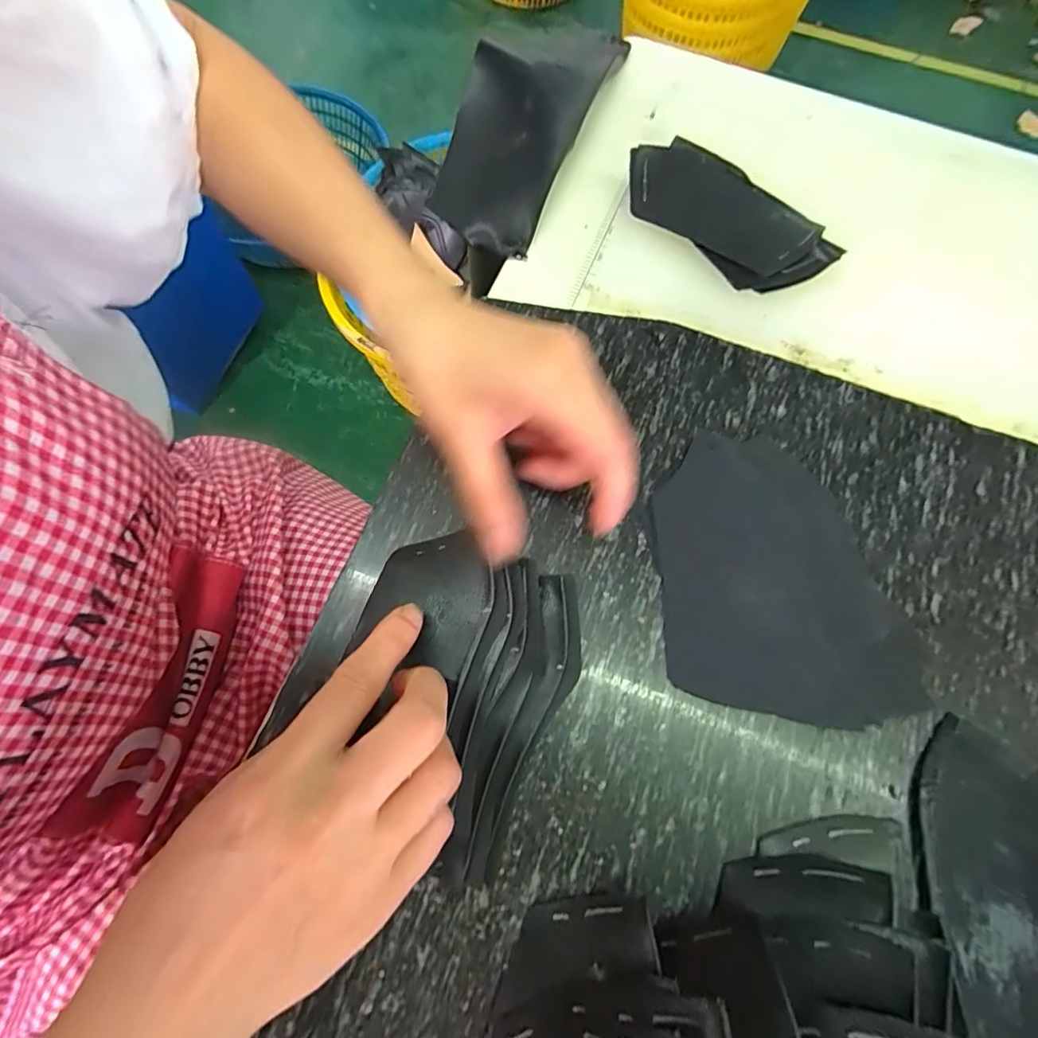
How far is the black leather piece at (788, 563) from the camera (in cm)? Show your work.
Edges: (776, 445), (778, 717)
True size ≈ 13.5 cm
Size in the image = √((778 − 776)² + (717 − 445)²) = 272 px
Focal length ≈ 500 px
Depth = focal length × true size ÷ size in the image = 500 × 13.5 ÷ 272 = 24.8 cm
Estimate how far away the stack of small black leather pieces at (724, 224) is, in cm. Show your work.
Edges: (631, 150), (813, 277)
True size ≈ 14.2 cm
Size in the image = √((813 − 631)² + (277 − 150)²) = 222 px
Depth = focal length × true size ÷ size in the image = 500 × 14.2 ÷ 222 = 32.0 cm
